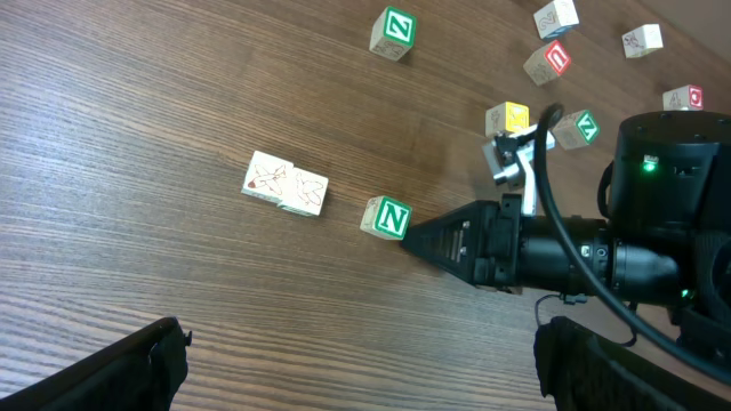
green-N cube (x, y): <387, 217>
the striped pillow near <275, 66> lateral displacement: not in view
